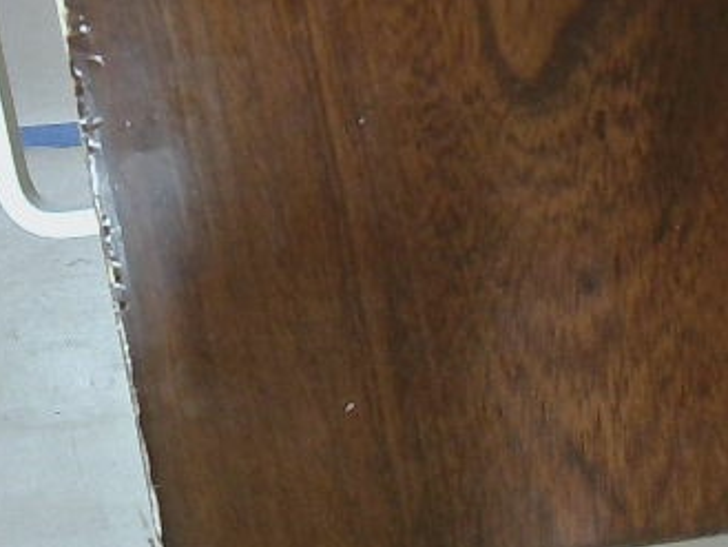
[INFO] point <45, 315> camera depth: 17in.
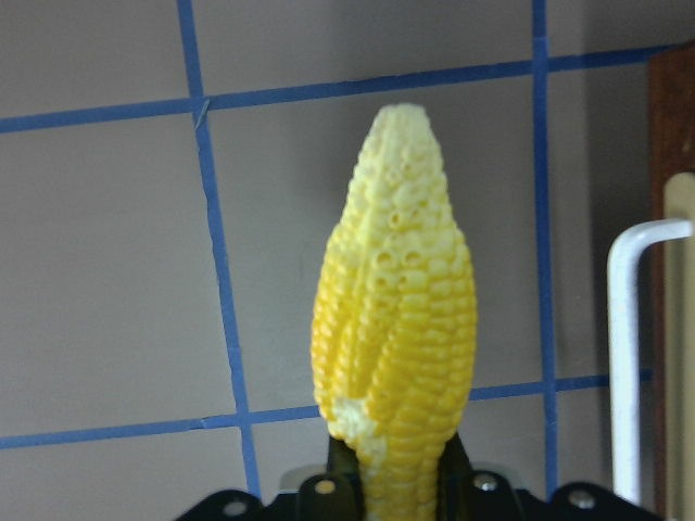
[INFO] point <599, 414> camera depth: 16in.
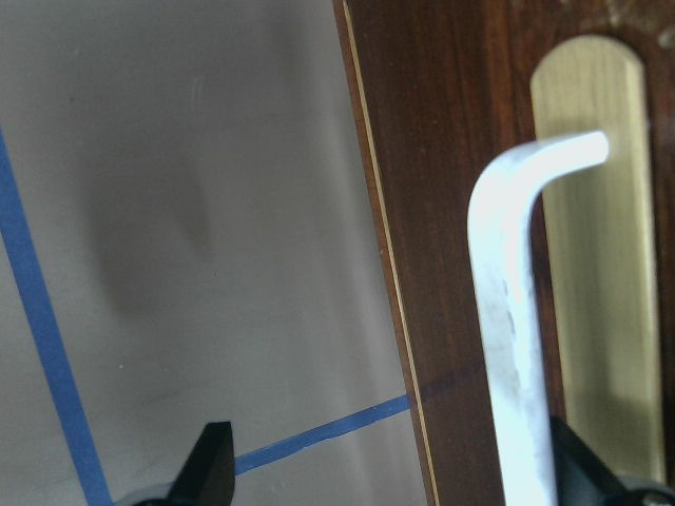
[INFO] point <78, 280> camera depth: 8in.
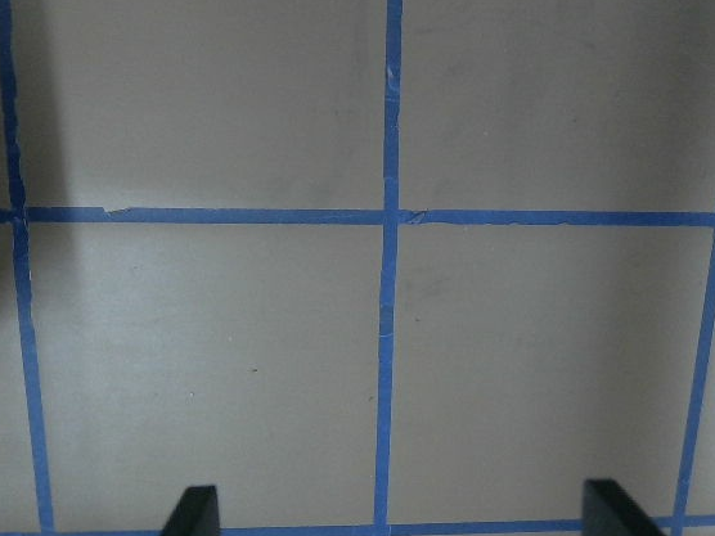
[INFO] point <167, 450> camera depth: 17in.
